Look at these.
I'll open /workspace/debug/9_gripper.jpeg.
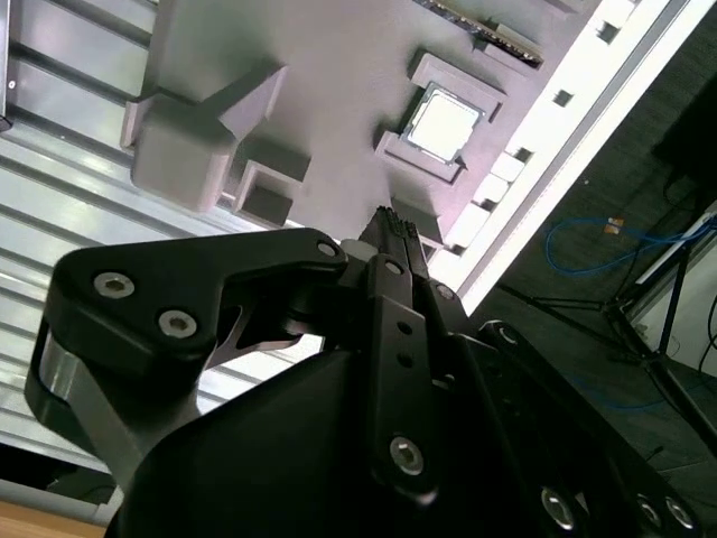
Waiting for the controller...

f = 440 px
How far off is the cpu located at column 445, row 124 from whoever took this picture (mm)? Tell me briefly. 260 millimeters from the camera.
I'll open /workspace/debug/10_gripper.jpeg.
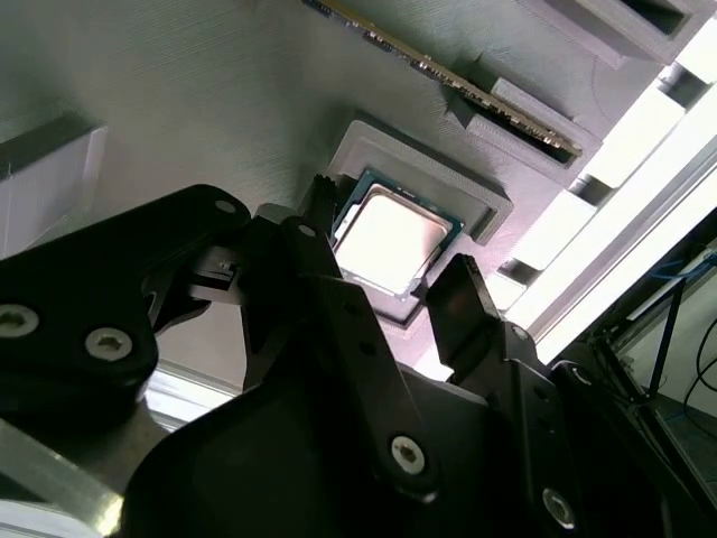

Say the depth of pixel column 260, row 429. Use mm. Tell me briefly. Somewhere near 65 millimeters.
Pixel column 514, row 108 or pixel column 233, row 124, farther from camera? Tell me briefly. Looks like pixel column 233, row 124.
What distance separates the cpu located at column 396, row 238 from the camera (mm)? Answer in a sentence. It's about 145 millimeters away.
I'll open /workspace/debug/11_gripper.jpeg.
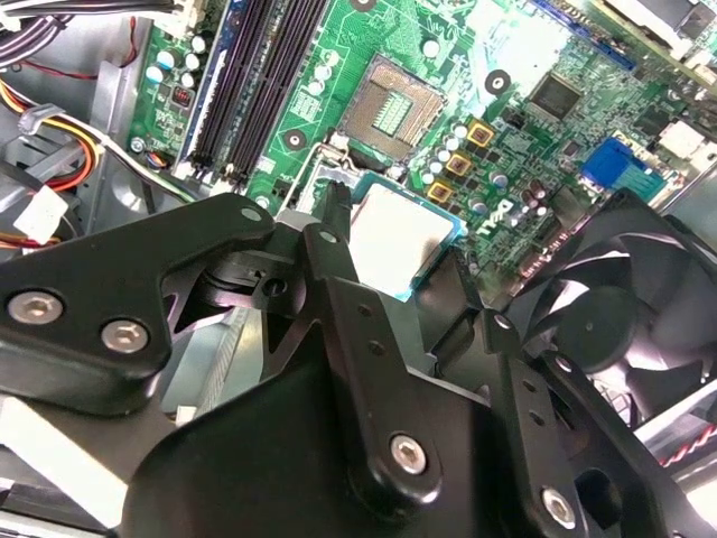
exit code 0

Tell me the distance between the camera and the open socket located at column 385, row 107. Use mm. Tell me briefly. Estimated at 222 millimeters.
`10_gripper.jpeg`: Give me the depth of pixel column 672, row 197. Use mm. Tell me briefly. Roughly 158 millimeters from the viewpoint.
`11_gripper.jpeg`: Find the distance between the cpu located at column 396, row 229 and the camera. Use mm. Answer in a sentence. I'd estimate 146 millimeters.
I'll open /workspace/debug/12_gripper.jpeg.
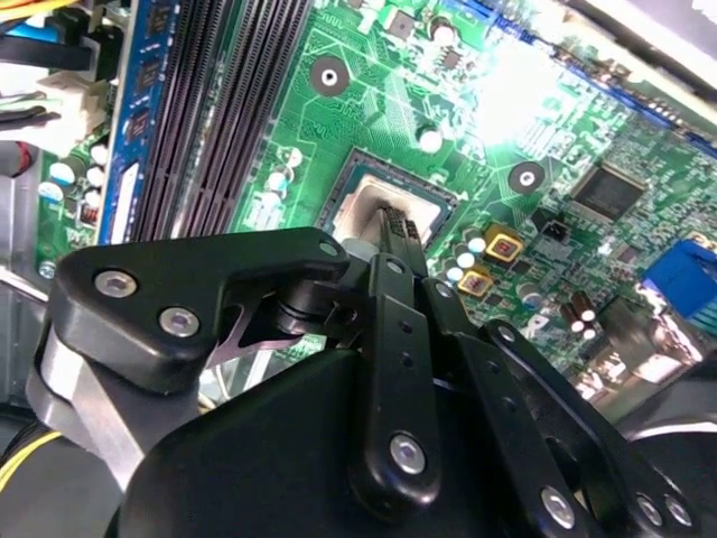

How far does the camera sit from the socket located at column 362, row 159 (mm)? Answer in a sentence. It's 149 millimeters away.
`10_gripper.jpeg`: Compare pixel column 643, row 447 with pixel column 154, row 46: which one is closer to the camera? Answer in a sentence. That would be pixel column 643, row 447.
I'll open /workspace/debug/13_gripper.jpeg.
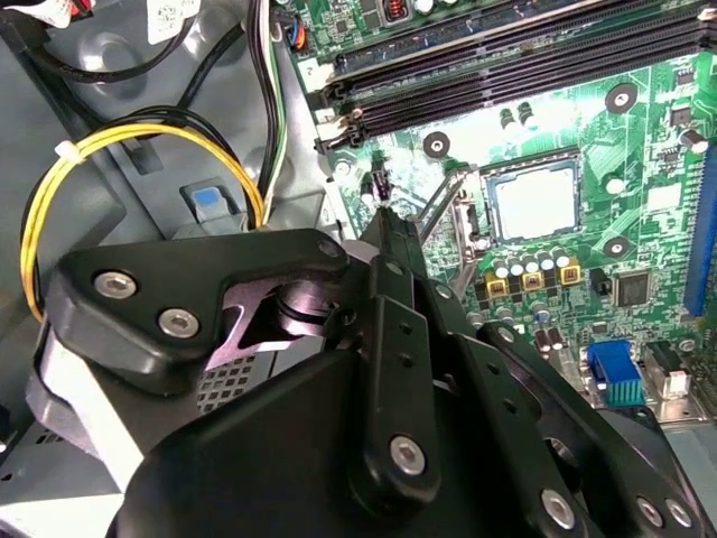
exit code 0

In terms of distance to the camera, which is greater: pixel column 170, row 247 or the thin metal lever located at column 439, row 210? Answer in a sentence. The farther one is the thin metal lever located at column 439, row 210.
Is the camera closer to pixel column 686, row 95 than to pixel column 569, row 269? yes
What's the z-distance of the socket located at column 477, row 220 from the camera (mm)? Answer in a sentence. The camera is 216 millimeters from the socket located at column 477, row 220.
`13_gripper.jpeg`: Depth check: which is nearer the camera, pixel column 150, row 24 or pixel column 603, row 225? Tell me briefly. Closer: pixel column 150, row 24
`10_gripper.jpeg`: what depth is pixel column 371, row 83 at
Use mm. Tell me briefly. 132 millimeters.
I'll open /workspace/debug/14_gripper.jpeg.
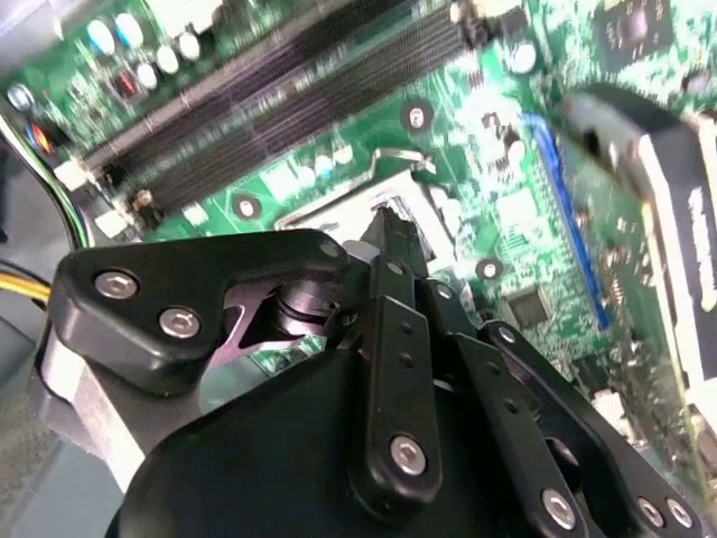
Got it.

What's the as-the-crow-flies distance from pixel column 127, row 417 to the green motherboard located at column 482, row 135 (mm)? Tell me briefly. 143 millimeters
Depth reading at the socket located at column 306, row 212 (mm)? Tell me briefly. About 180 millimeters.
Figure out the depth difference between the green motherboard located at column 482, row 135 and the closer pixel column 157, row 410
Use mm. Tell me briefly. by 91 millimeters
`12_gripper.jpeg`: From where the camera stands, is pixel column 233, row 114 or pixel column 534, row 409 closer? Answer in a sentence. Pixel column 534, row 409 is the nearer one.
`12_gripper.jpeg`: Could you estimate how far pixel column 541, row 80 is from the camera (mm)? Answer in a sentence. It's 136 millimeters away.
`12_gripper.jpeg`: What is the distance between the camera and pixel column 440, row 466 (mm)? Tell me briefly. Roughly 64 millimeters.
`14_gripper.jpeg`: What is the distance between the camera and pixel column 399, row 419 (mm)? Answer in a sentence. That's 69 millimeters.
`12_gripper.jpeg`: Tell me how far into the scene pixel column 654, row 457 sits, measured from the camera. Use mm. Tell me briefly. Roughly 142 millimeters from the viewpoint.
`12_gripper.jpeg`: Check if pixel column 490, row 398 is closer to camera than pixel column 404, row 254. yes
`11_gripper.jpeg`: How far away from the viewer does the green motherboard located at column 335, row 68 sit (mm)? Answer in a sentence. It's about 215 millimeters away.
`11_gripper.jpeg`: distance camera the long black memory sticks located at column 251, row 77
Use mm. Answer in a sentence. That's 216 millimeters.
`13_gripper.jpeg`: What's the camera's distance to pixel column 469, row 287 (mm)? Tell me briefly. Depth: 243 millimeters.
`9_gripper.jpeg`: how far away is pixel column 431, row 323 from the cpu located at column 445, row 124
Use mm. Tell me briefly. Approximately 177 millimeters.
